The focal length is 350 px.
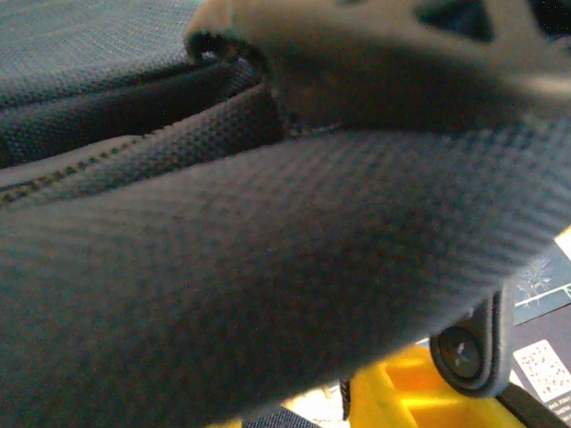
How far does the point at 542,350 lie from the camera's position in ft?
0.642

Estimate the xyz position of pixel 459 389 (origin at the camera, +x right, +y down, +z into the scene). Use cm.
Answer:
(3.0, 3.0, 6.0)

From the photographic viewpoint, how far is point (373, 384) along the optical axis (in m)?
0.064

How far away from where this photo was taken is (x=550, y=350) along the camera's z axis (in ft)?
0.645

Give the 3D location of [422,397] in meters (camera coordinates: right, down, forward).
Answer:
(0.023, 0.031, 0.059)

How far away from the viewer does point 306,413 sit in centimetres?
16.3

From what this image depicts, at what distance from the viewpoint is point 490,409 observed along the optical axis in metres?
0.054

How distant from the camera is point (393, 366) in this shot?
0.070 meters

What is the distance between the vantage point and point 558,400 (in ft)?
0.604

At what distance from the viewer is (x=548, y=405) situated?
0.182m

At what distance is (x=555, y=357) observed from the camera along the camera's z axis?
195 mm
